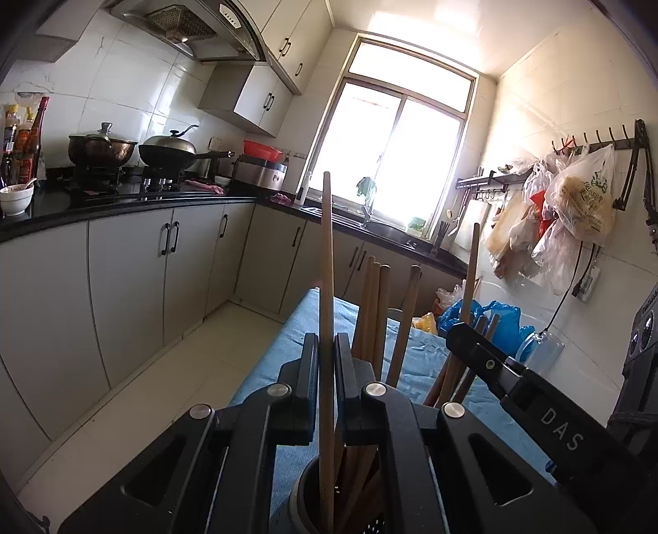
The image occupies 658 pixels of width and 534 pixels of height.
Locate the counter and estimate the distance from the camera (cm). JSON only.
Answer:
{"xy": [123, 205], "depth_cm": 55.9}

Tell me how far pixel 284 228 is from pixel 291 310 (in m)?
0.559

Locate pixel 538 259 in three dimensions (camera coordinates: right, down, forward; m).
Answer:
(0.741, -0.053, 0.653)

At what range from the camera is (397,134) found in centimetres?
185.6

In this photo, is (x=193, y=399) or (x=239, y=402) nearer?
(x=239, y=402)

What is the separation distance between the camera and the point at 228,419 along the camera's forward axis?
0.068 meters

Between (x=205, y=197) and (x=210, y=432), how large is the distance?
1.152 m

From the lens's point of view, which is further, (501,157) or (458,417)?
(501,157)

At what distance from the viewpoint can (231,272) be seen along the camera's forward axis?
158.7cm

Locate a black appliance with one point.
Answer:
(641, 349)

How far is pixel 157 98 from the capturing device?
0.873m

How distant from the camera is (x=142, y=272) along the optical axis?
756mm

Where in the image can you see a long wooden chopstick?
[326, 255]

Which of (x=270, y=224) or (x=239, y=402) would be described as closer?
(x=239, y=402)

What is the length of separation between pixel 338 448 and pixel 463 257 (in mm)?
1777

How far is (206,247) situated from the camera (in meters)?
1.169

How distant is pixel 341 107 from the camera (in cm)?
187.7

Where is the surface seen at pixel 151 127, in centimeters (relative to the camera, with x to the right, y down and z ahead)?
(-96.3, -81.1, 95.5)

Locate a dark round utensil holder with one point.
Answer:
[306,493]

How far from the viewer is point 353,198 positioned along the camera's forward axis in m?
2.074

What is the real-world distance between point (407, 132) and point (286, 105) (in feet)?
3.468
